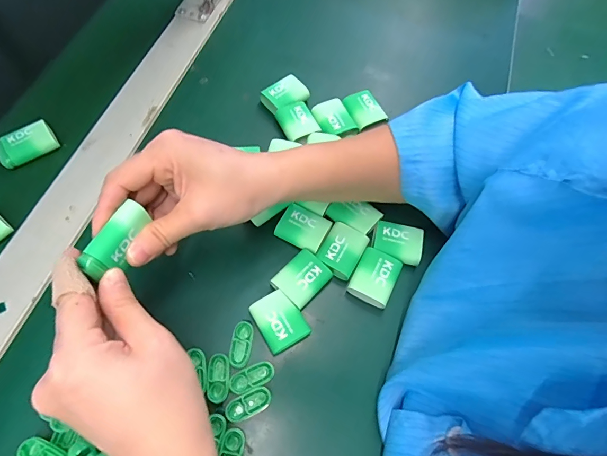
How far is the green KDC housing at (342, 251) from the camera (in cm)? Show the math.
Edges: (359, 231), (334, 275)
Real span ≈ 4.3 cm
Apparent span = √((359 - 334)² + (275 - 231)²) = 51 px
Focal length ≈ 380 px
Distance from the camera = focal length · real span / apparent span = 380 · 4.3 / 51 = 32.0 cm
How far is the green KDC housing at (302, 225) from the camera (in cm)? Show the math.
Edges: (281, 217), (323, 239)
Real span ≈ 4.2 cm
Apparent span = √((323 - 281)² + (239 - 217)²) = 47 px
Distance from the camera = focal length · real span / apparent span = 380 · 4.2 / 47 = 34.0 cm
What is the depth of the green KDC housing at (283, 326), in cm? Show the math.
Edges: (264, 296), (293, 346)
Real span ≈ 4.5 cm
Apparent span = √((293 - 264)² + (346 - 296)²) = 58 px
Distance from the camera = focal length · real span / apparent span = 380 · 4.5 / 58 = 29.5 cm
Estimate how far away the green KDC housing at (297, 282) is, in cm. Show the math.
Edges: (319, 260), (285, 295)
Real span ≈ 4.1 cm
Apparent span = √((319 - 285)² + (295 - 260)²) = 49 px
Distance from the camera = focal length · real span / apparent span = 380 · 4.1 / 49 = 31.8 cm
